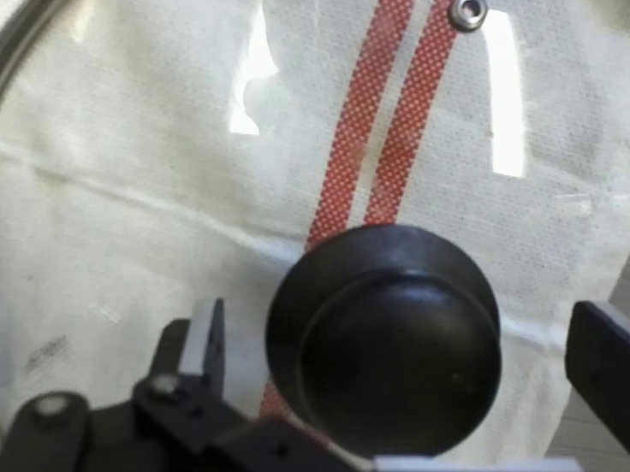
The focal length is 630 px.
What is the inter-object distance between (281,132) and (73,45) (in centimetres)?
6.4

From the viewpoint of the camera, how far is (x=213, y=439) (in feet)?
0.31

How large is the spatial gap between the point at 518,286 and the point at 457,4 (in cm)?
8.7

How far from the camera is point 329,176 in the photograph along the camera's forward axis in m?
0.19

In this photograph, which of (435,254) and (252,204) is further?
(252,204)

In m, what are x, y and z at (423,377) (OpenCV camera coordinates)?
(0.024, 0.032, 0.143)

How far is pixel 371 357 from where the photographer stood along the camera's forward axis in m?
0.14

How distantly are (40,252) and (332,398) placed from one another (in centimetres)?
10.3

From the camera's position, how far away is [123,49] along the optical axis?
0.584 ft

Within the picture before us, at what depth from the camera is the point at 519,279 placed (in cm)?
20.2

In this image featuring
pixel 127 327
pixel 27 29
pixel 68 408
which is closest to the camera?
pixel 68 408

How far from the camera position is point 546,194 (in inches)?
7.75

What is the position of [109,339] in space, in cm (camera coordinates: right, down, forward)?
(-6.5, 3.3, 19.5)

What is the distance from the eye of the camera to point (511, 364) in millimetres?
208

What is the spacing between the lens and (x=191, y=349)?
0.426 feet

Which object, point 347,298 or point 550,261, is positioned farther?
point 550,261

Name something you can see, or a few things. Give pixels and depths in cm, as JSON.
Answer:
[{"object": "black knob", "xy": [397, 354], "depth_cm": 14.2}, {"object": "lid", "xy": [257, 183], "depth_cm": 18.9}]

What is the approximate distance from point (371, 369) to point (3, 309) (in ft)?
0.39
